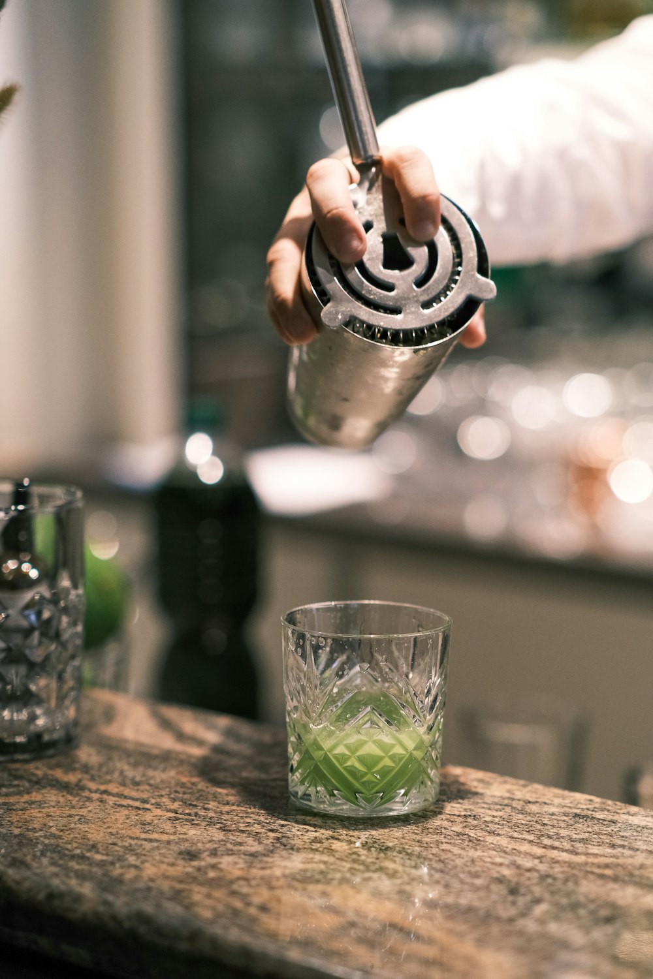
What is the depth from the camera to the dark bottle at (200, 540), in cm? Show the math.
Edges: (204, 400), (202, 707)
Actual span across the line of sight ~ 31.4 cm
Apparent span = sqrt((204 - 202)**2 + (707 - 400)**2) = 307 px
Focal length ~ 1160 px
Depth = focal length * actual span / apparent span = 1160 * 31.4 / 307 = 118.6 cm
